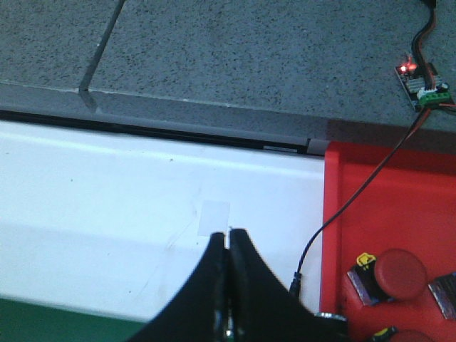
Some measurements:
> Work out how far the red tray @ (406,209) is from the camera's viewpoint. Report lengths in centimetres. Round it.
36 centimetres
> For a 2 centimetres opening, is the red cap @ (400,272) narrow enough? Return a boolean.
false
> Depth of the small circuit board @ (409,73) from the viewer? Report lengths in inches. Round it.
12 inches
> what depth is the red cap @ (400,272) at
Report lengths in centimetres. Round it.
26 centimetres
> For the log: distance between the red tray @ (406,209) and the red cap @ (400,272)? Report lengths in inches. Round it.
5 inches
